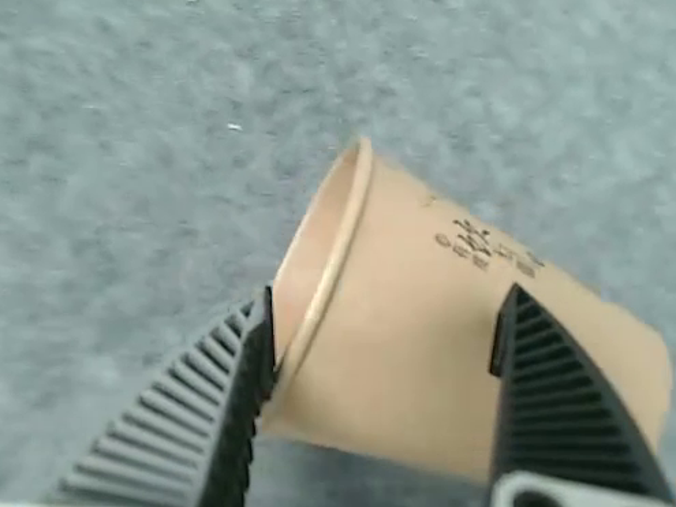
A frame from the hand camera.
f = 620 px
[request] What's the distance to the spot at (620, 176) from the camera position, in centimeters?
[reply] 23.4 centimeters
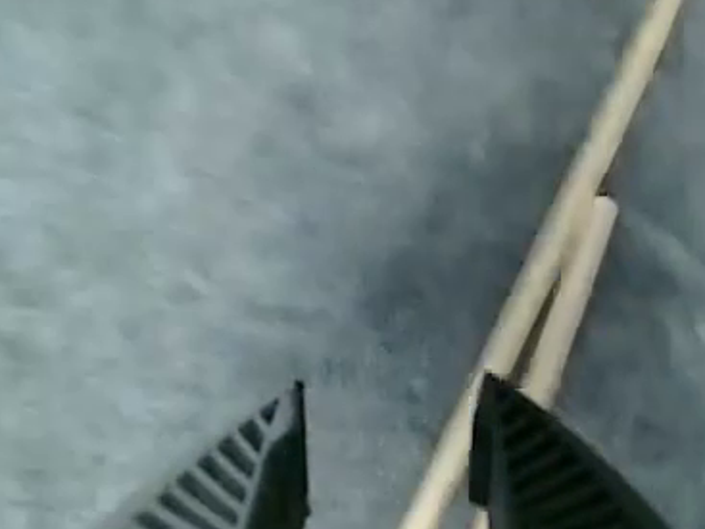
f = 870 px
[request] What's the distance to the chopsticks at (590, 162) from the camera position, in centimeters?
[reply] 16.3 centimeters
